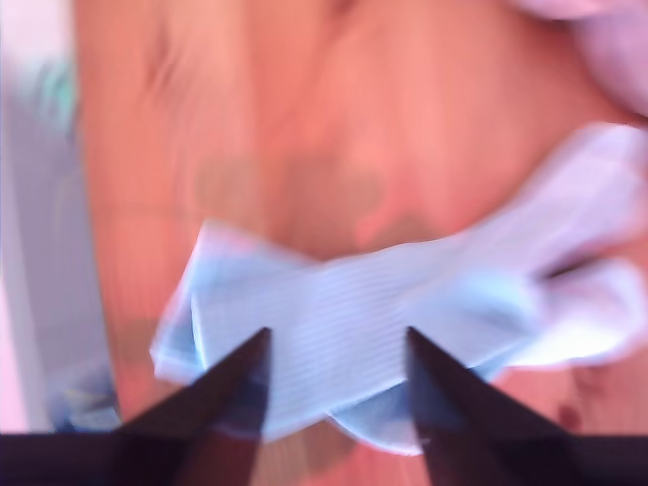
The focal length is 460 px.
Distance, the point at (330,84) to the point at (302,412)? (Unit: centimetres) 16.2 centimeters
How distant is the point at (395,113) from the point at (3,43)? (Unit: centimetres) 20.6 centimeters
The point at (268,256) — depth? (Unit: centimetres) 22.9 centimeters
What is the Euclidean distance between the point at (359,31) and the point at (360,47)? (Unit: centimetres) 0.9 centimeters
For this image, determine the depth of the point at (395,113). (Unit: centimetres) 24.0 centimeters
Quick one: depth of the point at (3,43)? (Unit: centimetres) 23.8 centimeters
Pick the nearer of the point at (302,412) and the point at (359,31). the point at (302,412)
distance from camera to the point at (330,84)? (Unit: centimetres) 24.0 centimeters
